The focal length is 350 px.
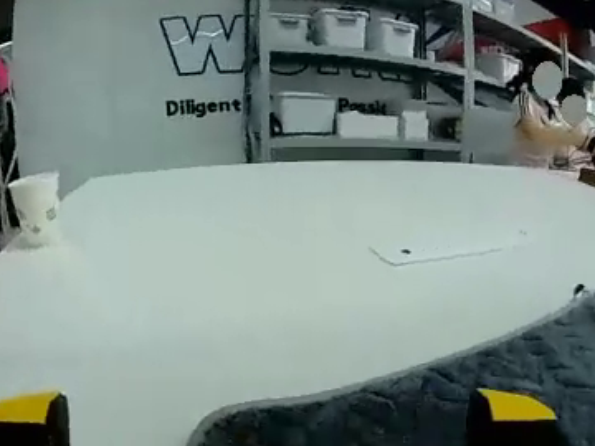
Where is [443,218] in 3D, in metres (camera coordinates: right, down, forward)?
(0.212, -0.008, 0.476)

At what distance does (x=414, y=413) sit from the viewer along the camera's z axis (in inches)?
5.88

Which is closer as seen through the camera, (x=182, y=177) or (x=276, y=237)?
(x=276, y=237)

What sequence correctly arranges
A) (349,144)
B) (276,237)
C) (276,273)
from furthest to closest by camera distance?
(349,144)
(276,237)
(276,273)

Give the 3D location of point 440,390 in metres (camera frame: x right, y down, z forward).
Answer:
(0.081, 0.090, 0.165)

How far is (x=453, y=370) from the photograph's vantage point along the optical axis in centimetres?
18.1

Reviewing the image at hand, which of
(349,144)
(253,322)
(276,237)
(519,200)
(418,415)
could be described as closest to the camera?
(418,415)

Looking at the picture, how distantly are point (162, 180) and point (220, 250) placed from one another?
407mm

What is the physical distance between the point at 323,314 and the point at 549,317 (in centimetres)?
19.6

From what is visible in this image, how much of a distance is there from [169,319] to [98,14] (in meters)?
2.572

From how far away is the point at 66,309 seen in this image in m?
0.229

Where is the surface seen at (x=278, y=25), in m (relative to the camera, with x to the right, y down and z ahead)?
(-0.090, -1.218, 1.906)

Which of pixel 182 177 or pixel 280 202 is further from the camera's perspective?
pixel 182 177

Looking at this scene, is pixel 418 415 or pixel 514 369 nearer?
pixel 418 415

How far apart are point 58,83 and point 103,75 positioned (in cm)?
33.3

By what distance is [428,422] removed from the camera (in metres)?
0.143

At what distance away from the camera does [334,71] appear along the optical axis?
2560 millimetres

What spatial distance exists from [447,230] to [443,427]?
1.065 feet

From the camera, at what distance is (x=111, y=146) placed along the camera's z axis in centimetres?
217.2

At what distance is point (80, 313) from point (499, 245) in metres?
0.451

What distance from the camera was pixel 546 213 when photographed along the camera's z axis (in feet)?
1.766

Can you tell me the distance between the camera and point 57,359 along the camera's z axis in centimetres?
17.3

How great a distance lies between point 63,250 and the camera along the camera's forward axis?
0.338m
